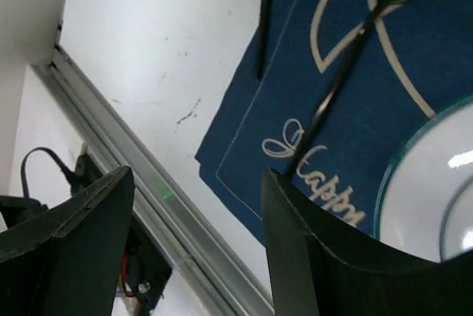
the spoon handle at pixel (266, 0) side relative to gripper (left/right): right
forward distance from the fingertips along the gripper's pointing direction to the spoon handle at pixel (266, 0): 18 centimeters
